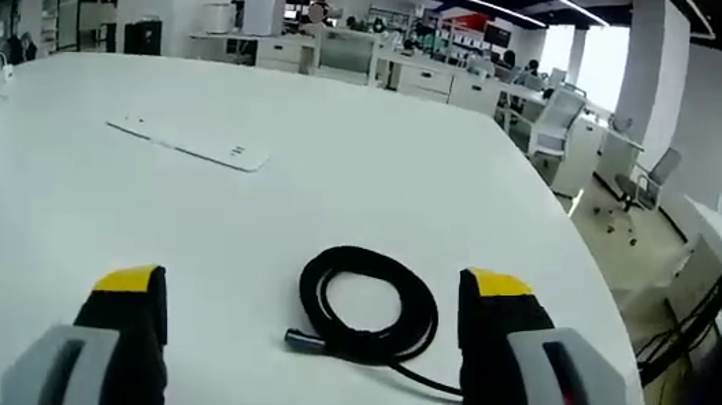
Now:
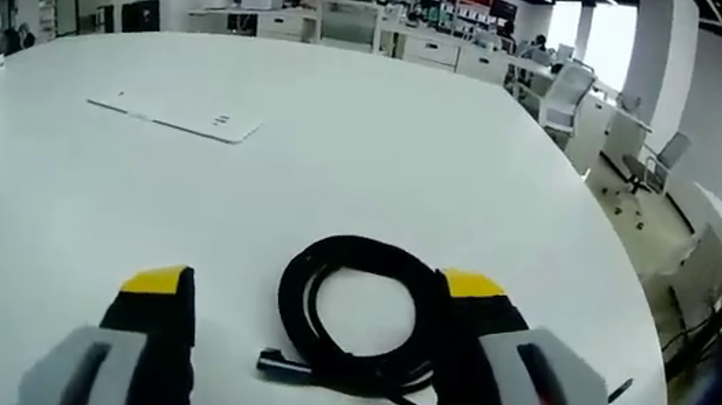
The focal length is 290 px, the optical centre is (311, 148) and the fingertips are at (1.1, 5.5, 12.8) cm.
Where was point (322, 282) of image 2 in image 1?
[329, 281]
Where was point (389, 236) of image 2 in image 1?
[382, 249]
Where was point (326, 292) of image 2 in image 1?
[333, 288]
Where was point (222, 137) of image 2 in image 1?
[237, 165]
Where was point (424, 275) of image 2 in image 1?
[409, 277]
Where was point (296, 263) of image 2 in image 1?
[310, 266]
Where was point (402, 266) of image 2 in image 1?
[393, 271]
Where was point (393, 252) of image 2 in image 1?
[386, 261]
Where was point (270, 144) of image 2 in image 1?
[281, 173]
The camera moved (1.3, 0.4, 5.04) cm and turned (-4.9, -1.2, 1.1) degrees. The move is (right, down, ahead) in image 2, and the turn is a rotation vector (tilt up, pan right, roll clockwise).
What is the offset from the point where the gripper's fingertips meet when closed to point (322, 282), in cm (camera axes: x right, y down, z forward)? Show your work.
Same point in image 1: (329, 281)
Lens distortion: too large to triangulate
Estimated depth ≈ 15.2 cm
Right of the camera ≈ 0.6 cm
Down from the camera ≈ 7.6 cm
Offset = (right, down, depth) - fingertips = (0.6, 7.6, 15.2) - (1.1, 5.5, 12.8) = (-0.5, 2.1, 2.4) cm
Between the fingers? no
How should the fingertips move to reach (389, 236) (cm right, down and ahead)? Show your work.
Same point in image 1: (382, 249)
Lens distortion: too large to triangulate
Estimated depth ≈ 18.8 cm
Right of the camera ≈ 5.4 cm
Down from the camera ≈ 6.0 cm
Offset = (right, down, depth) - fingertips = (5.4, 6.0, 18.8) - (1.1, 5.5, 12.8) = (4.3, 0.5, 6.0) cm
Between the fingers? no
